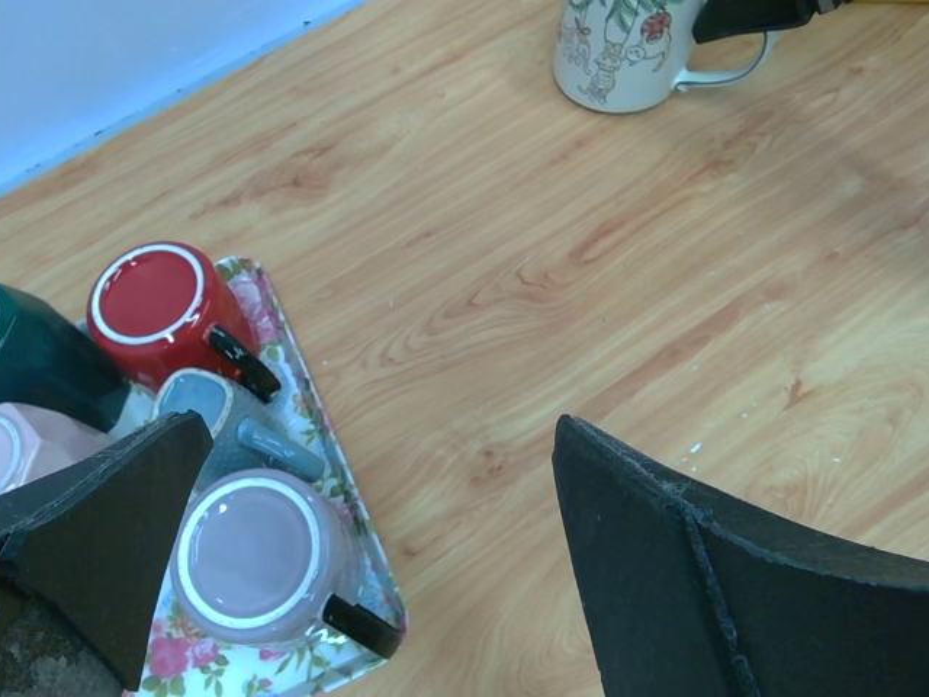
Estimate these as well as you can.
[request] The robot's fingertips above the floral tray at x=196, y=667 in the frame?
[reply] Yes.
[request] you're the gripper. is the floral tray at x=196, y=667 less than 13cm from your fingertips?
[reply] No.
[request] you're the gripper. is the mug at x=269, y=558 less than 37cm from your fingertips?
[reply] Yes.
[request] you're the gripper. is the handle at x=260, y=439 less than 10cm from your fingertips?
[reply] No.
